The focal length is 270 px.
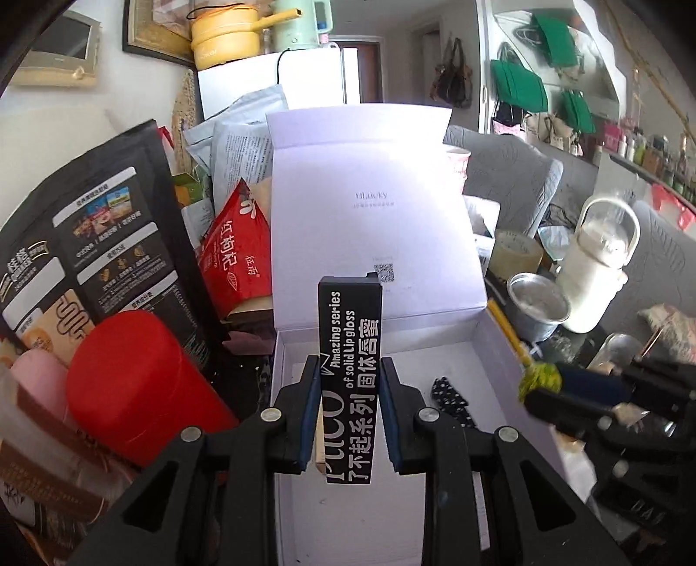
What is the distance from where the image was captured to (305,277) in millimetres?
261

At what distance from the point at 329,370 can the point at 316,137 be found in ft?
0.935

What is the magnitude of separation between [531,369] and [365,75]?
12.915 feet

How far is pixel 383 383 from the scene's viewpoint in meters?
0.102

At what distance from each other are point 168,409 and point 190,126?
0.562 m

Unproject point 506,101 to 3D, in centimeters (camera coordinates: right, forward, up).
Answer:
(103.3, 115.3, 125.4)

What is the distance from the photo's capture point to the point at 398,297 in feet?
0.854

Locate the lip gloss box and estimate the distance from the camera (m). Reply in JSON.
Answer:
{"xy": [350, 343], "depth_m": 0.109}

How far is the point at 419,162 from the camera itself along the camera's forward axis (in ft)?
0.957

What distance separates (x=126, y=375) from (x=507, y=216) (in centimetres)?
69.5

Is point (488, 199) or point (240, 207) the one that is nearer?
point (240, 207)

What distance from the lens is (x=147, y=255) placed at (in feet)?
0.582

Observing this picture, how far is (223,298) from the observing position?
262 millimetres

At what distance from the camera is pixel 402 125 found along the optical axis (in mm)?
277

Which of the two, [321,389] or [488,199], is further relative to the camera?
[488,199]

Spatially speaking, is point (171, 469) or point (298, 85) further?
point (298, 85)

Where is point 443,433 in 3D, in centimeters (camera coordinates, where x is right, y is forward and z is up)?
(2.9, 6.8, -4.1)

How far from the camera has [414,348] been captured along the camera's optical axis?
29.0 cm
